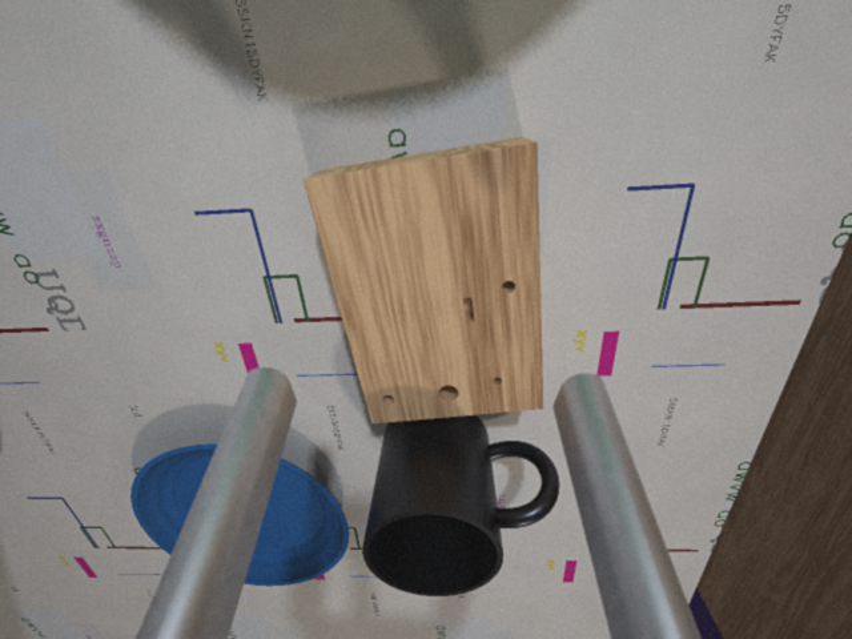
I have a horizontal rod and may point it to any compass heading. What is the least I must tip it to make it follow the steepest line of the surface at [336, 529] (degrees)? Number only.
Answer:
39
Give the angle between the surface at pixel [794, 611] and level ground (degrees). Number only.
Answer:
90
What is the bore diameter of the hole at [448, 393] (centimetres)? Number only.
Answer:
1
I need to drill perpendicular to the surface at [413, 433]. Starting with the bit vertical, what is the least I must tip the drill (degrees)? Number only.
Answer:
90
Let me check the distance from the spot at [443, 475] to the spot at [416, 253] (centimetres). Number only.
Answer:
12
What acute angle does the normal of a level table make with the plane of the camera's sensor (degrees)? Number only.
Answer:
62
